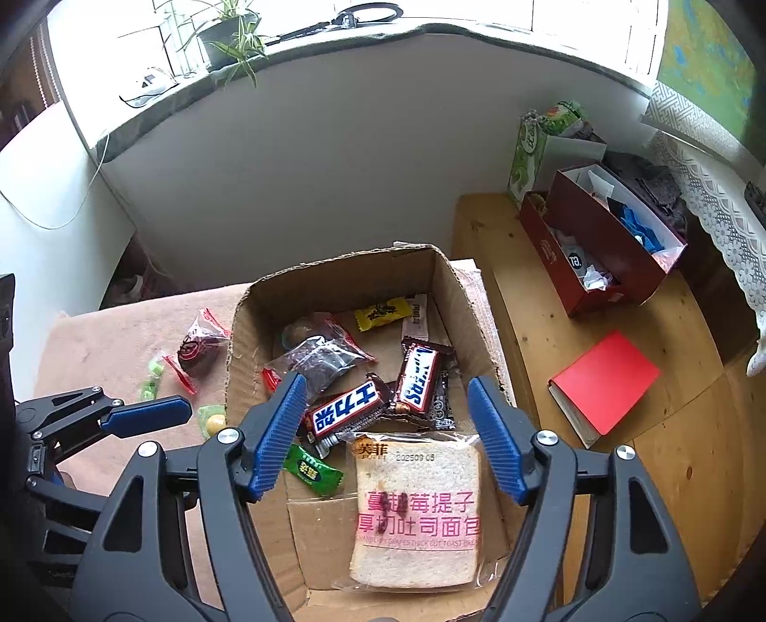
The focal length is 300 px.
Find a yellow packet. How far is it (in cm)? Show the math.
Position in the image: (381, 314)
Edges: (357, 321), (409, 305)
Size in the image = √((409 - 357)² + (321 - 305)²) = 54 px
True size ≈ 4.9 cm
Depth = focal length · true size / size in the image = 300 · 4.9 / 54 = 27.2 cm
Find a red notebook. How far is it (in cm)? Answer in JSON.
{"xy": [604, 383], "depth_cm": 40.0}
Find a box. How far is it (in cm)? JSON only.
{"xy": [304, 534], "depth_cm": 16.2}
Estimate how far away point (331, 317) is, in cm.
25.5
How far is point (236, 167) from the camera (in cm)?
59.0
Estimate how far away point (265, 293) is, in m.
0.23
